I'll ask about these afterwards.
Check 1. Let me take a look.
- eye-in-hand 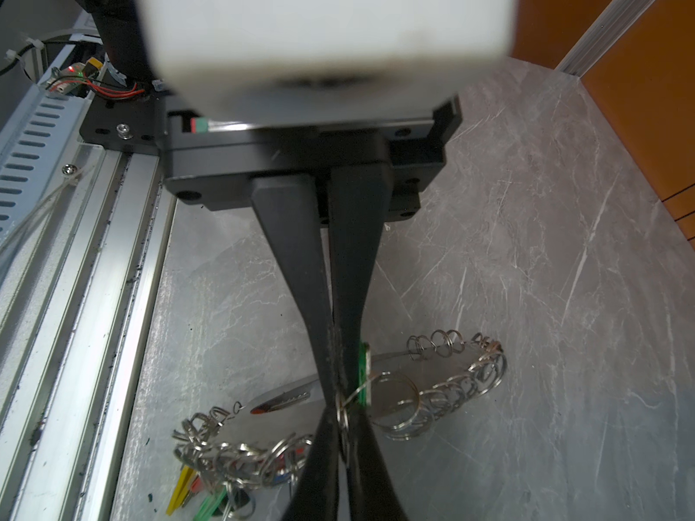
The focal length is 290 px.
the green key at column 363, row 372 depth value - 111 millimetres
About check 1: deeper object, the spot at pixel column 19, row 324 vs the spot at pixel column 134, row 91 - The spot at pixel column 134, row 91
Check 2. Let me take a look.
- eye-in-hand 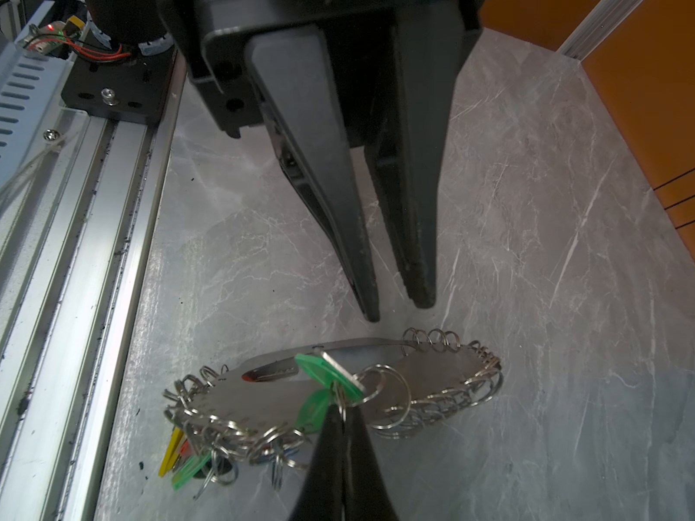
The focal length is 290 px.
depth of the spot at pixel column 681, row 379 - 339 millimetres
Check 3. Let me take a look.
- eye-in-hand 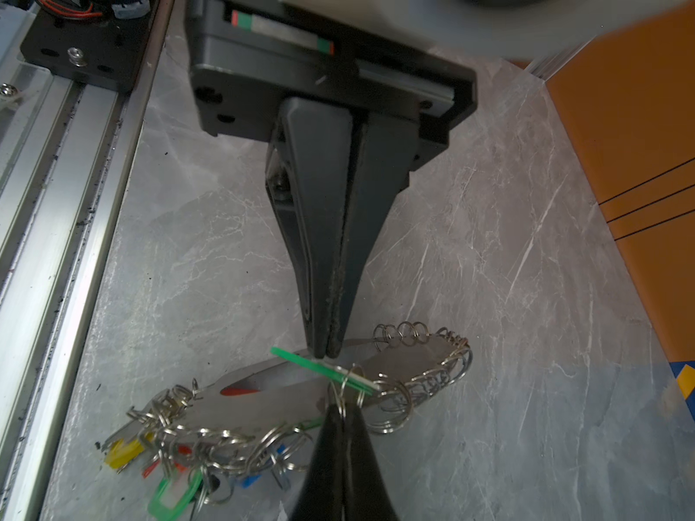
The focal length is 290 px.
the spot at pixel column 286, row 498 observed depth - 192 millimetres
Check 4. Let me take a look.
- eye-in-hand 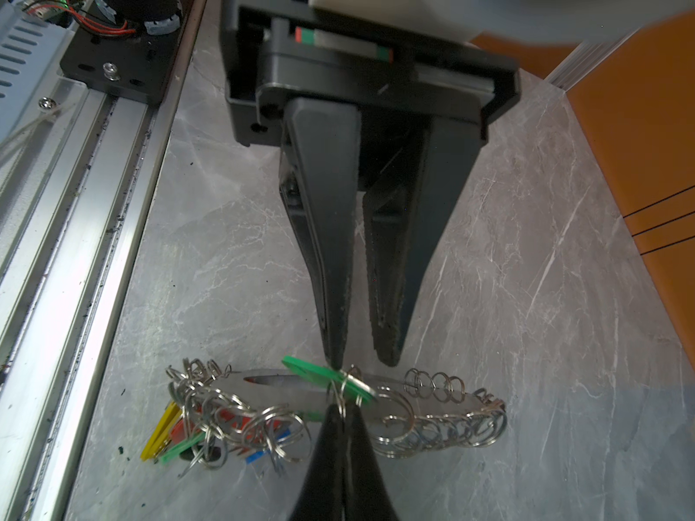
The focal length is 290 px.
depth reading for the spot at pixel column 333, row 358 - 101 millimetres
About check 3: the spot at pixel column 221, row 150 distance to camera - 258 millimetres
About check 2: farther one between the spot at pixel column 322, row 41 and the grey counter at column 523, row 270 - The grey counter at column 523, row 270
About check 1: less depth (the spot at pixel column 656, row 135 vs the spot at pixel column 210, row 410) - The spot at pixel column 210, row 410
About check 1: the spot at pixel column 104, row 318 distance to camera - 202 millimetres
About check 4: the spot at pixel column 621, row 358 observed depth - 378 millimetres
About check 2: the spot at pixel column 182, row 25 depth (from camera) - 81 millimetres
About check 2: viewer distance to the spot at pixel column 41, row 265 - 192 millimetres
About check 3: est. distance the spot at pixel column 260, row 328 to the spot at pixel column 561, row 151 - 635 millimetres
